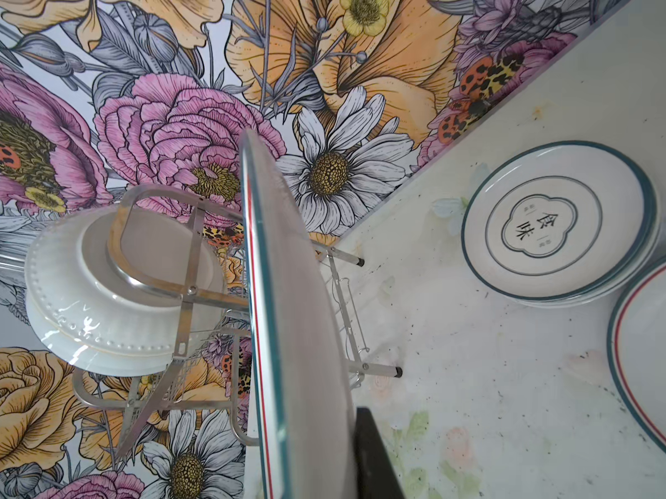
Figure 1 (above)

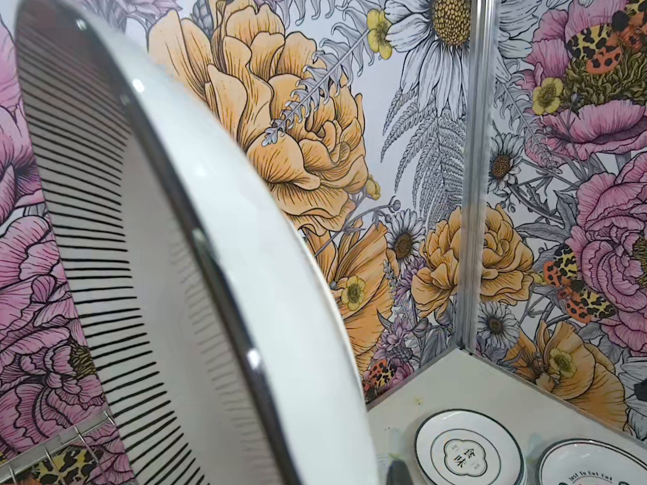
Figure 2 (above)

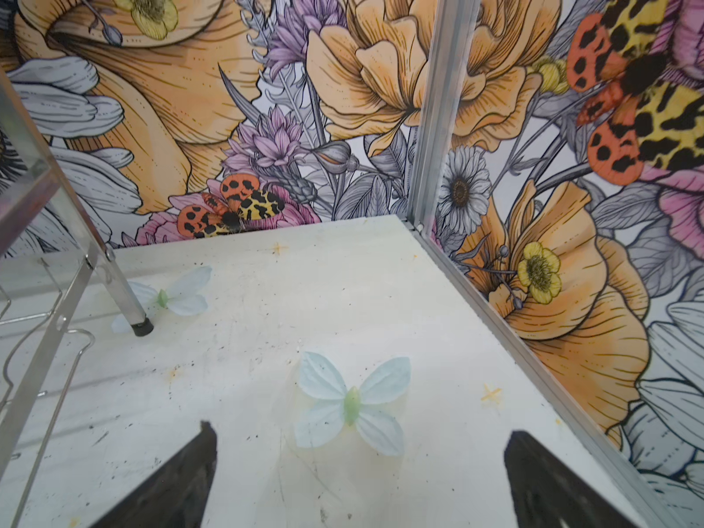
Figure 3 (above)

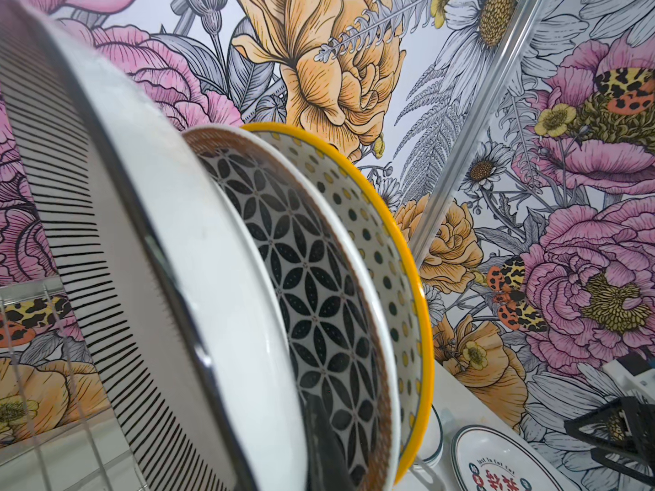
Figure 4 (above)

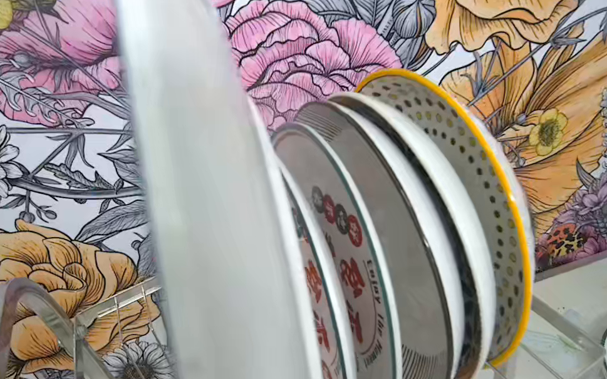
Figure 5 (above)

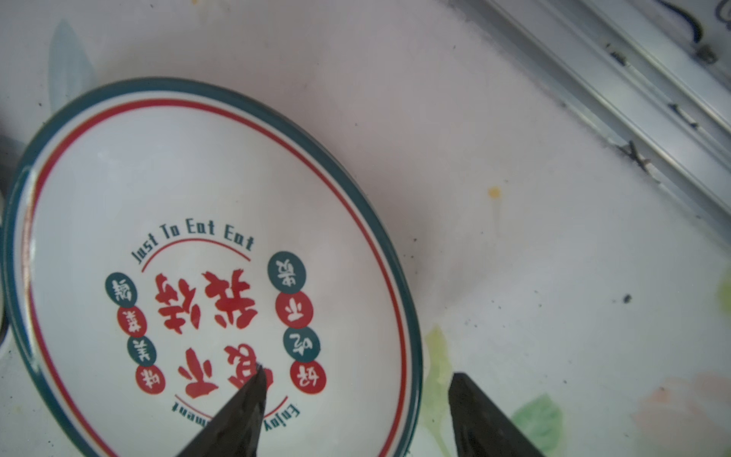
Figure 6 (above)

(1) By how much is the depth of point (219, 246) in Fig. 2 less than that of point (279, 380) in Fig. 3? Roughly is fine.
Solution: 8 inches
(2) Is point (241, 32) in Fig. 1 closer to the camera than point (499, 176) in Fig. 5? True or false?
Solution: False
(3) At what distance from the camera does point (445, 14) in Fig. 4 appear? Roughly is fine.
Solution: About 22 inches
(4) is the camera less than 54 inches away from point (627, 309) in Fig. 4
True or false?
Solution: True
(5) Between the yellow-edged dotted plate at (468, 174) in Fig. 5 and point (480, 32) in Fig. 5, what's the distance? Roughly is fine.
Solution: About 14 inches
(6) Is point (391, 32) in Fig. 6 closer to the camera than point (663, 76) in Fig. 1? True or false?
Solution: True
